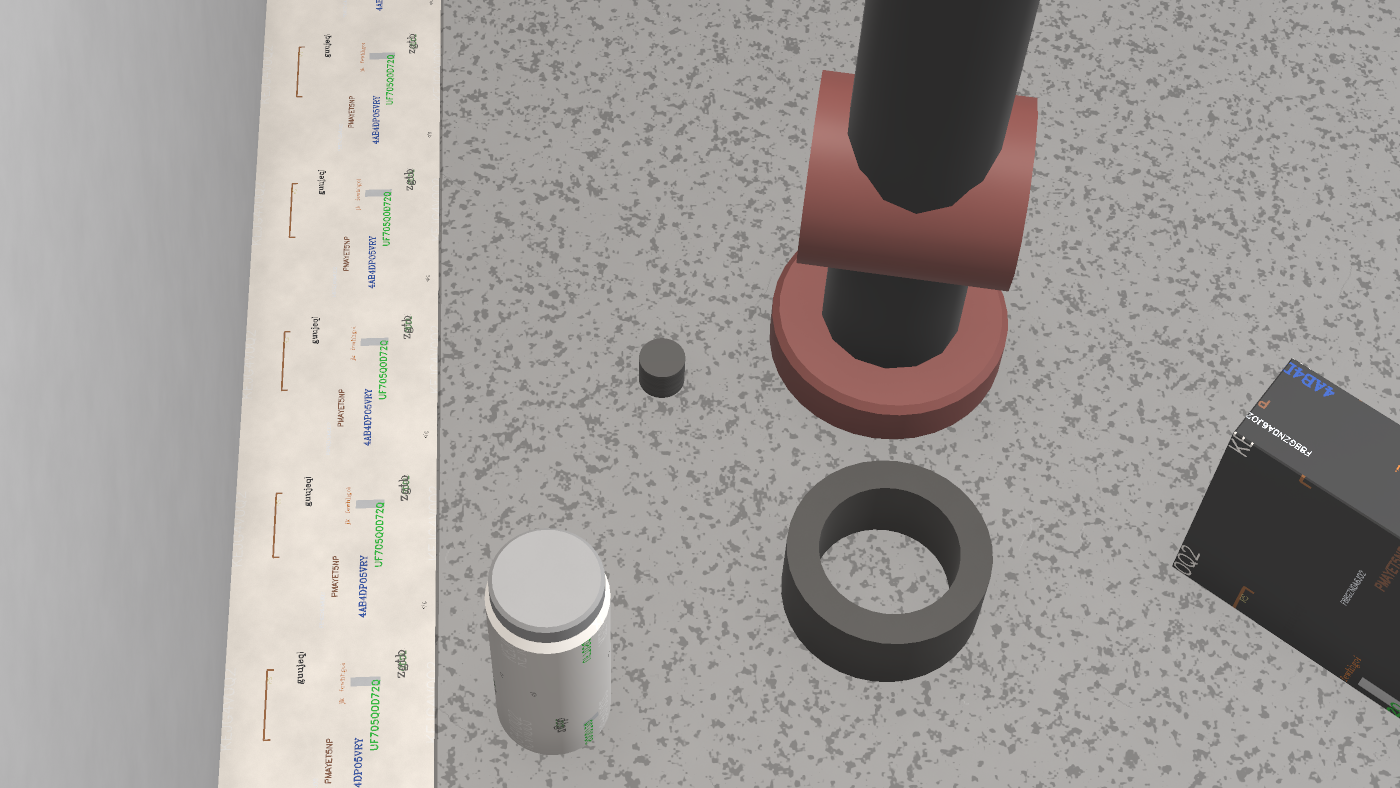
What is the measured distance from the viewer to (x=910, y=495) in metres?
1.22

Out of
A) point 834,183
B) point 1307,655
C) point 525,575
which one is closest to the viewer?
point 525,575

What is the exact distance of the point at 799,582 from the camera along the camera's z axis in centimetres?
118.7

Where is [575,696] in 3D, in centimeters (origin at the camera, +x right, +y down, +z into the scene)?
(-6.2, 15.1, 112.0)

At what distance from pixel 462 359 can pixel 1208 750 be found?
47.5 centimetres

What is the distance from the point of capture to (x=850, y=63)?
56.56 inches

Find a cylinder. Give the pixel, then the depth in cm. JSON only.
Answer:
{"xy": [661, 368], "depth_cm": 128.4}

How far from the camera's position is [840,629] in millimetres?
1174

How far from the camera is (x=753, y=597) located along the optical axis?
1.24m

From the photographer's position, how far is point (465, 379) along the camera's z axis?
4.275ft

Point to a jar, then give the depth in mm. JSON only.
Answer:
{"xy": [550, 640], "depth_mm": 1063}

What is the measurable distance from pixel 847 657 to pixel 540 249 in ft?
1.07

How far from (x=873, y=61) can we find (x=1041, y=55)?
41.4 cm

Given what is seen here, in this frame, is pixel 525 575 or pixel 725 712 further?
pixel 725 712

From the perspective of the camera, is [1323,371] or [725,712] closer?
[725,712]

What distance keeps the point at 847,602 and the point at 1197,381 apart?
0.919 feet

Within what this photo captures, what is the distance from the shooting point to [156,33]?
1.95 metres

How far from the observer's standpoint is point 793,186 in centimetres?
138.4

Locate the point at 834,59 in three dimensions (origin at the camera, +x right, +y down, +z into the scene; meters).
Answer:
(0.086, -0.214, 1.438)
